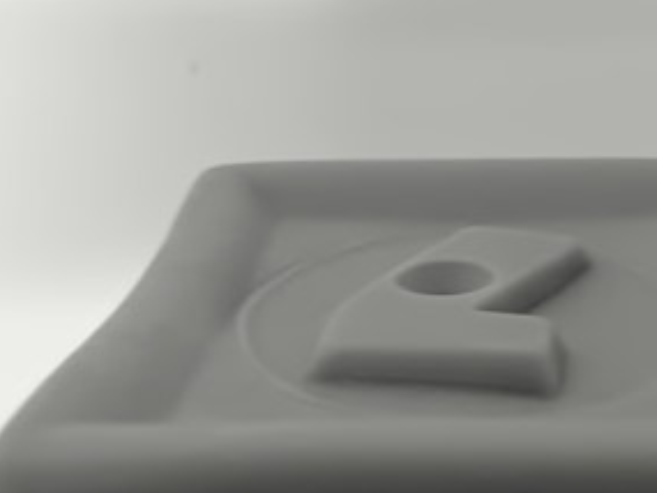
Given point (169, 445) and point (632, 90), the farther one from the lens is point (632, 90).
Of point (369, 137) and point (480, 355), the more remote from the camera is point (369, 137).
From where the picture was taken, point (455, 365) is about 79mm away.
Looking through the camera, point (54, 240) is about 166mm away.
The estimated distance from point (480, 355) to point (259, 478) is 17mm.
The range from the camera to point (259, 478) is 72mm.
